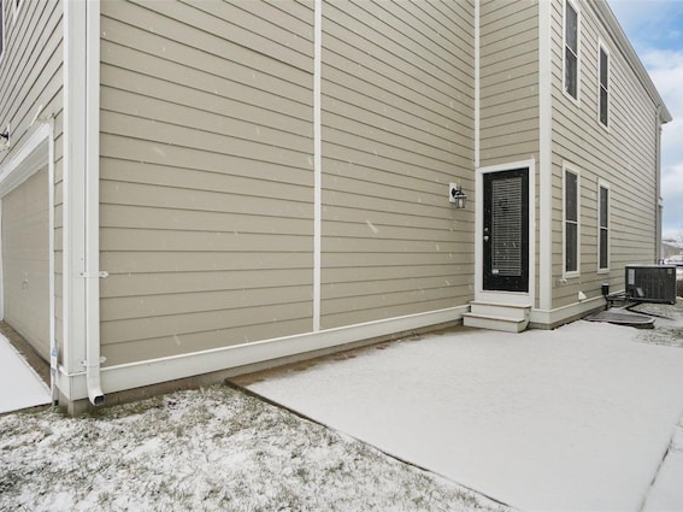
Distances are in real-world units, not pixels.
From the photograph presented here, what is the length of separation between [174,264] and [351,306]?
74.0 inches

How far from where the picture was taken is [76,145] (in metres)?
2.38

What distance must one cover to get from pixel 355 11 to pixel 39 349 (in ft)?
14.5

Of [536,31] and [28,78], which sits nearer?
[28,78]

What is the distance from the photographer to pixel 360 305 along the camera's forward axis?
4.22 meters

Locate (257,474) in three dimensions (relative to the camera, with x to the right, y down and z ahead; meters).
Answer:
(-0.37, 0.95, 1.78)

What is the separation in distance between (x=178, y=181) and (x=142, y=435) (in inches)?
63.6

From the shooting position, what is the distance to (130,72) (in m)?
2.59

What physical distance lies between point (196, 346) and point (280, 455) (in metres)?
1.26

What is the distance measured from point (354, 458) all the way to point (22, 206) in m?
4.45

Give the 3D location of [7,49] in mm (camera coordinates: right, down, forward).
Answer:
(-3517, -2169, 4221)

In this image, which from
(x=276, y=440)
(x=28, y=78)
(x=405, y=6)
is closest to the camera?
(x=276, y=440)

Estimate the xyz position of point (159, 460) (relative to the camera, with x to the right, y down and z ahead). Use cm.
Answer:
(-84, 95, 188)

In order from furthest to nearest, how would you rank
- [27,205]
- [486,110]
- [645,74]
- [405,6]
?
1. [645,74]
2. [486,110]
3. [405,6]
4. [27,205]

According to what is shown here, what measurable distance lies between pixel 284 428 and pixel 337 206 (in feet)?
7.43

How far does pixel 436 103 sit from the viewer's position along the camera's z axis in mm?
5256

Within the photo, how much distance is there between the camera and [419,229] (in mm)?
4998

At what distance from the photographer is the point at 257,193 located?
3.29m

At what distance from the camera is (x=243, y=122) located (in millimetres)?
3198

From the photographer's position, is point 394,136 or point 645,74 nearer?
point 394,136

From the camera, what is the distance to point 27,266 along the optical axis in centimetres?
408

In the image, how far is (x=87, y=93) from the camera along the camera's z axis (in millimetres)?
2397

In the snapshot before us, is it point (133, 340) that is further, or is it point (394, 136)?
point (394, 136)
